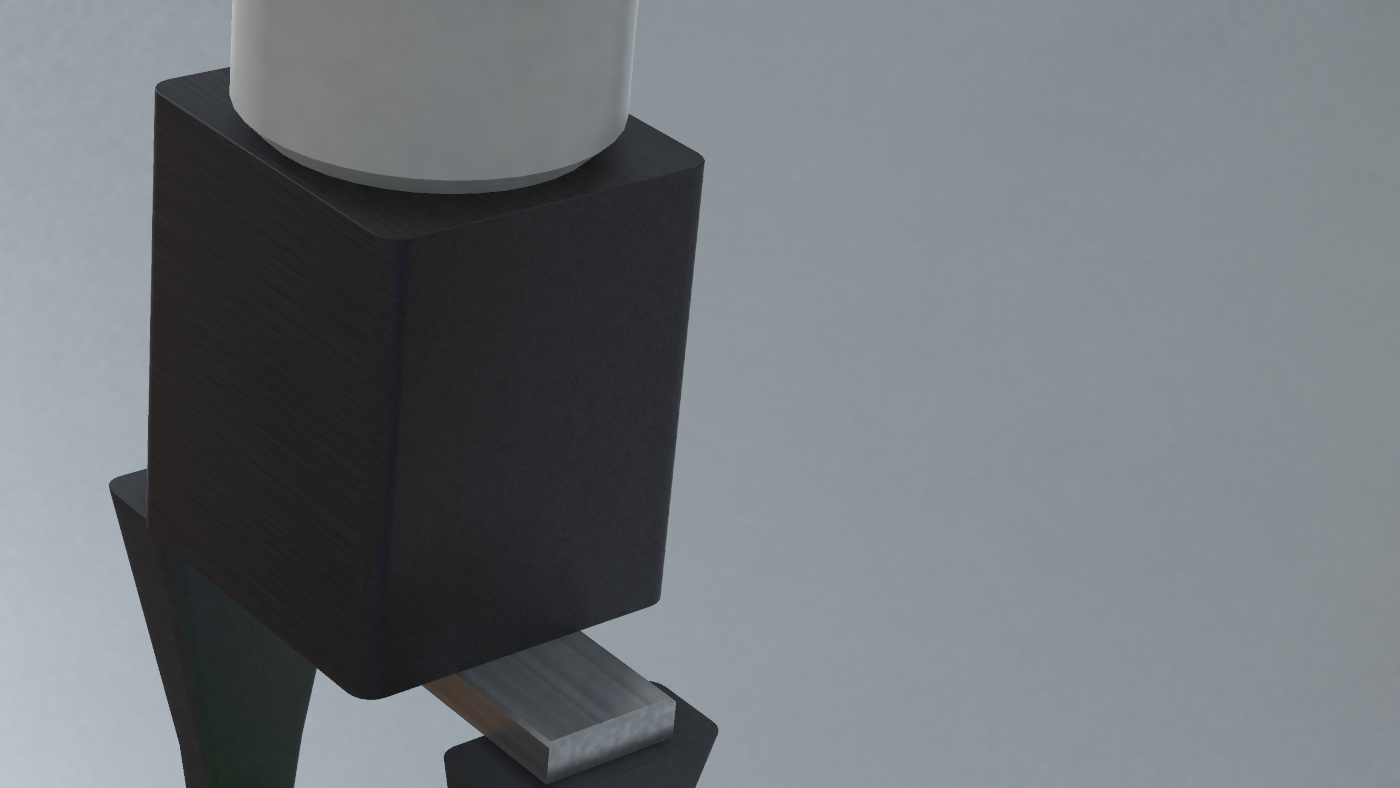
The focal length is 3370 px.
Question: Compare the spot at (647, 202) with the spot at (1262, 476): which one is closer to the camera?
Answer: the spot at (647, 202)

Question: How far from the camera would you say the spot at (208, 502) is? A rough figure will do.
Answer: 16 in

Question: Which is nearer in depth, the spot at (197, 141) or the spot at (1359, 256)?
Answer: the spot at (197, 141)

Question: Find the depth of the spot at (807, 7). A rough figure will do.
Answer: 42 in

Question: What's the z-distance of the spot at (691, 722) from the camera? A rough figure will do.
Answer: 16 in

